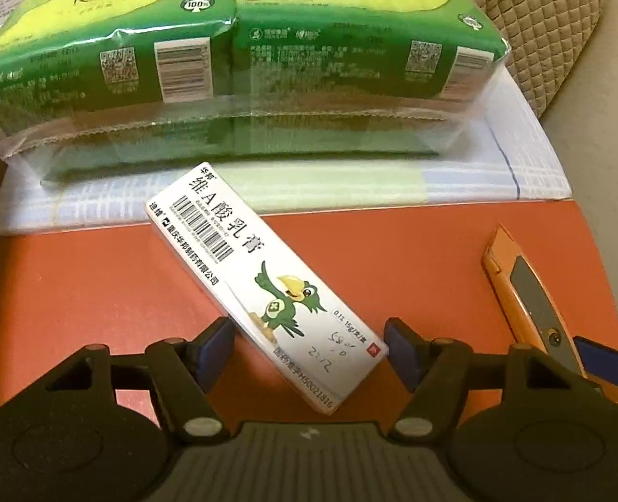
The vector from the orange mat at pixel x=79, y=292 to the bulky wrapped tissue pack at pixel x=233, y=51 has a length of 5.6 inches.
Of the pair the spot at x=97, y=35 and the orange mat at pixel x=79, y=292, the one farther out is the orange mat at pixel x=79, y=292.
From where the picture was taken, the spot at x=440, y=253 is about 7.8 inches away.
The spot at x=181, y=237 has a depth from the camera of 6.2 inches.
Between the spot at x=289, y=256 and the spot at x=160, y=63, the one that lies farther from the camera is the spot at x=289, y=256.
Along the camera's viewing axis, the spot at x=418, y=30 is 5.2 inches out.
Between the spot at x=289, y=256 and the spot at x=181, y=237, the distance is 2.0 inches.
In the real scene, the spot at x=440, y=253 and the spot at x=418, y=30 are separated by 4.8 inches, point to point.
